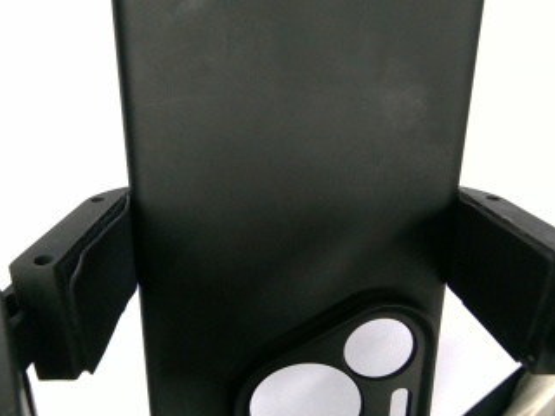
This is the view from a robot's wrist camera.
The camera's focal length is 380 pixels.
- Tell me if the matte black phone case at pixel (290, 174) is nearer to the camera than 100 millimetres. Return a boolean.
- true
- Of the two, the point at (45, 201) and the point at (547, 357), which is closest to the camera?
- the point at (547, 357)
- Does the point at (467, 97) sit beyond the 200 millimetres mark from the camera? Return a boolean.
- false
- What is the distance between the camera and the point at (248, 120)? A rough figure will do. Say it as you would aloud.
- seventy-six millimetres
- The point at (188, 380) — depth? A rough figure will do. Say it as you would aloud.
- ninety-one millimetres
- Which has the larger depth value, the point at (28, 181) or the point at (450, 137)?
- the point at (28, 181)
